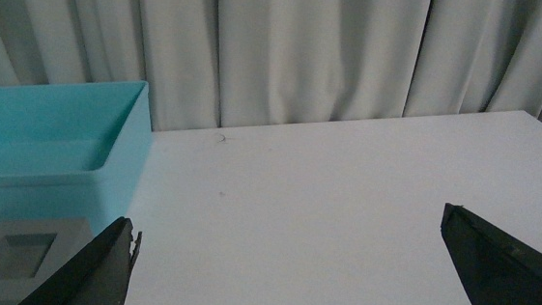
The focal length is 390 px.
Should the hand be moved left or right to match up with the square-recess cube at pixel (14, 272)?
Left
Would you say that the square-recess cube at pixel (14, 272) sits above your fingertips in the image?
No
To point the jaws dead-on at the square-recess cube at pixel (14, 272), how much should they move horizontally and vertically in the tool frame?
Left by 20.8cm / down by 20.4cm
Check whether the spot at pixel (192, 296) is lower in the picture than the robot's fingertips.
Yes
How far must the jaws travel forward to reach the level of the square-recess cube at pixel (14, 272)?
15.2cm
